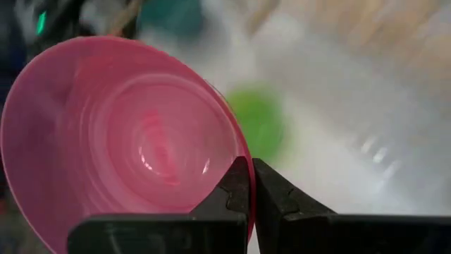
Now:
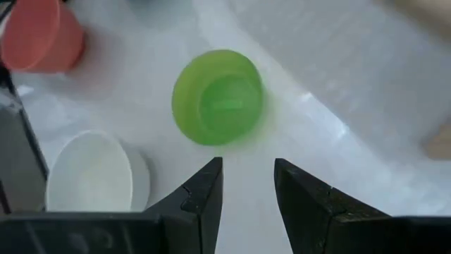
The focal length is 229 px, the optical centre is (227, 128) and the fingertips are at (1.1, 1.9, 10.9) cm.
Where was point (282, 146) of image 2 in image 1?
[303, 172]
